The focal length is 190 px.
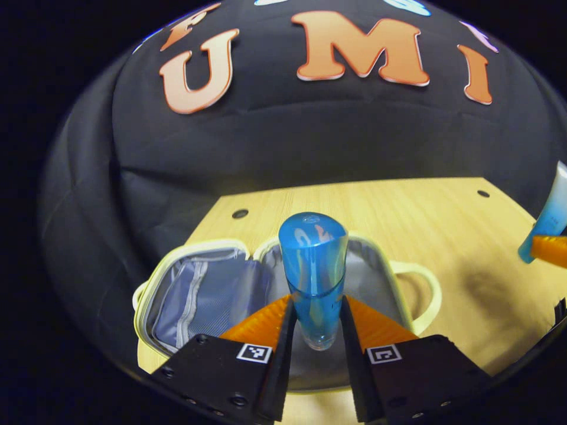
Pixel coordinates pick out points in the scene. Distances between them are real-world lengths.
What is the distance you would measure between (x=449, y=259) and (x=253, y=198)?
2.243 ft

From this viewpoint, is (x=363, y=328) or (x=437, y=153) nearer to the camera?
(x=363, y=328)

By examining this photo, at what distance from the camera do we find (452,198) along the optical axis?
441 mm

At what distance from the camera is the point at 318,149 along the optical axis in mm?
551

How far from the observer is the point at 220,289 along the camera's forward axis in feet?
1.051

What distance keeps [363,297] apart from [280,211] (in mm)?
406

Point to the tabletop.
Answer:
[449, 230]

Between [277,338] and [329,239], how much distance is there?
6.9 cm

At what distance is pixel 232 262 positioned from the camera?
1.250 feet

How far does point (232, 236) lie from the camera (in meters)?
0.542

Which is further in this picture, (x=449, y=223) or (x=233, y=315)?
(x=449, y=223)

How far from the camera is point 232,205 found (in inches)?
28.81

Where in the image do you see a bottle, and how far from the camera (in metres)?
[313,277], 0.091 metres

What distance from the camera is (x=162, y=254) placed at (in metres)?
0.822

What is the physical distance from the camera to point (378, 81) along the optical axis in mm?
352

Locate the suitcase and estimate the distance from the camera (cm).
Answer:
(211, 292), 31.9 cm

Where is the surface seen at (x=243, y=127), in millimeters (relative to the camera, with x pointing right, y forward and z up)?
(-133, 520, 293)

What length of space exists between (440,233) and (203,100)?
0.800 m

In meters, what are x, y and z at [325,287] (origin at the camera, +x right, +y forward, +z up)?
(0.022, 0.094, -0.047)

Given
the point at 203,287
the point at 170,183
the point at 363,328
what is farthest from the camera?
the point at 170,183
